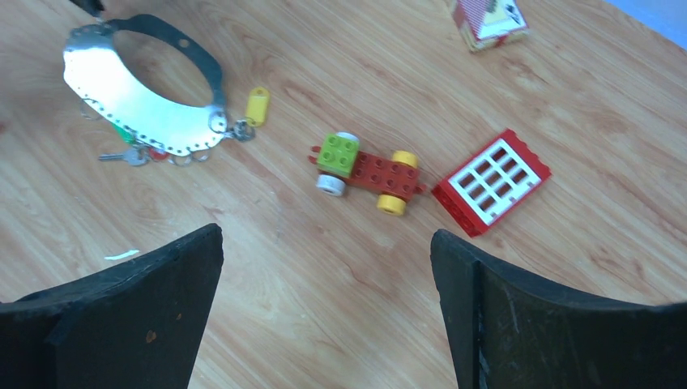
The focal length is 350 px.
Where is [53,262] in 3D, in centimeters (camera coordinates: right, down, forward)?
(-28.8, 7.1, 34.5)

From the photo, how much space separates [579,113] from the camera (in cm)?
38.8

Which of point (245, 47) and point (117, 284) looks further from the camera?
point (245, 47)

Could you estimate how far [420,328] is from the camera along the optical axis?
332mm

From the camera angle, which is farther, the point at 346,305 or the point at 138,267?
the point at 346,305

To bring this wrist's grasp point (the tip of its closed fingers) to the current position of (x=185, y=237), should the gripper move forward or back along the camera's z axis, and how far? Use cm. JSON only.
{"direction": "back", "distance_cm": 2.4}

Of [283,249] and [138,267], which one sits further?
[283,249]

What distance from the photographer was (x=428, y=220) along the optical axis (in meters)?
0.36

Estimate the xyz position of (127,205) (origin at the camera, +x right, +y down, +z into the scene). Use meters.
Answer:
(-0.222, 0.014, 0.360)

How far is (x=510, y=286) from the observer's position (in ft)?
0.27

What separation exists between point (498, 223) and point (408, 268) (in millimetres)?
106

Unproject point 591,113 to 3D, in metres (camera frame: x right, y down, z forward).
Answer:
(0.284, -0.090, 0.388)

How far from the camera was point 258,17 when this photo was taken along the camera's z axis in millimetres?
417

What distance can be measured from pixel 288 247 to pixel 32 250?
260 mm

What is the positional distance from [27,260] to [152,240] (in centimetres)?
12.5

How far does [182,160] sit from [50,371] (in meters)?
0.34

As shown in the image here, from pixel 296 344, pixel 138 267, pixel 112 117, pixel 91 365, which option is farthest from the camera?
pixel 112 117

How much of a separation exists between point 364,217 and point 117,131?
28.2 cm

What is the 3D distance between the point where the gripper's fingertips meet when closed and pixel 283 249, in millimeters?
210

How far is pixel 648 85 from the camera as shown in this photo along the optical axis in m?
0.40

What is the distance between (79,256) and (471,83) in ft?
1.50

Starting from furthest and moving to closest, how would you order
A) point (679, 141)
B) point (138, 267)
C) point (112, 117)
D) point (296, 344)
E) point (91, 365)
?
point (679, 141)
point (112, 117)
point (296, 344)
point (138, 267)
point (91, 365)

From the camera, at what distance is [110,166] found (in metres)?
0.37

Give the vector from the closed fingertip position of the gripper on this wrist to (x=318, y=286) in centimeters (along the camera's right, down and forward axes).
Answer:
(-1.5, 7.4, 19.2)

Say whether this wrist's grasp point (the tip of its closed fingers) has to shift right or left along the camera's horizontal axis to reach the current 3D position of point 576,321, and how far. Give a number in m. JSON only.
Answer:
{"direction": "right", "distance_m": 0.044}

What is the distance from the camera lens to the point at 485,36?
1.272 ft

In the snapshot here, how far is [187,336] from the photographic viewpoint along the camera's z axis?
0.376ft
